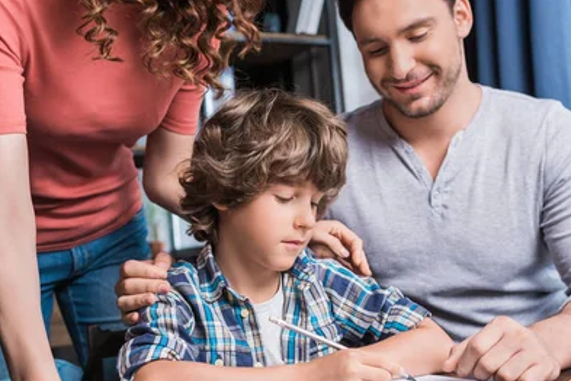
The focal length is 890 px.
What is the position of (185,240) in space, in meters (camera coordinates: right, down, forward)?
(-0.39, 0.19, 3.48)

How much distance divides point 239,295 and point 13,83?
41 centimetres

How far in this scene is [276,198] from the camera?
122 cm

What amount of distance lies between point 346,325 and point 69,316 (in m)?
0.59

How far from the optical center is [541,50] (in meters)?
2.60

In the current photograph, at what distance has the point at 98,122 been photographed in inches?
54.3

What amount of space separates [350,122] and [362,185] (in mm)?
165

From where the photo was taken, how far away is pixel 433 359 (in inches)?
42.7

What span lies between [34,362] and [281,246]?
0.35 m

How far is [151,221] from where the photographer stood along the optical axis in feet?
11.5

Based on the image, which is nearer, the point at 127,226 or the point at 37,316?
the point at 37,316

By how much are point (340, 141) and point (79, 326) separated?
61cm

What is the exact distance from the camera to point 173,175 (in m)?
1.57

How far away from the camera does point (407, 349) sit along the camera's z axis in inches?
42.3

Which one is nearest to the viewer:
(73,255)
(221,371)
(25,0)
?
(221,371)

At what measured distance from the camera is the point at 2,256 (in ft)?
3.50

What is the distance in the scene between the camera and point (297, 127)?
125 centimetres

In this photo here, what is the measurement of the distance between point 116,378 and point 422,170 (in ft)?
2.06

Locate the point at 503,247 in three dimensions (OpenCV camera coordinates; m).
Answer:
(0.36, 0.09, 1.47)

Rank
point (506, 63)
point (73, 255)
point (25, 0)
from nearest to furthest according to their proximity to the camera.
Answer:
point (25, 0)
point (73, 255)
point (506, 63)

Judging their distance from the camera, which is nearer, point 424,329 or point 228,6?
point 424,329

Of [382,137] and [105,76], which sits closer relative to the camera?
[105,76]

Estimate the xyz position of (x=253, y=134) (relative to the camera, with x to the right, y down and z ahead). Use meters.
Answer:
(-0.04, -0.08, 1.24)
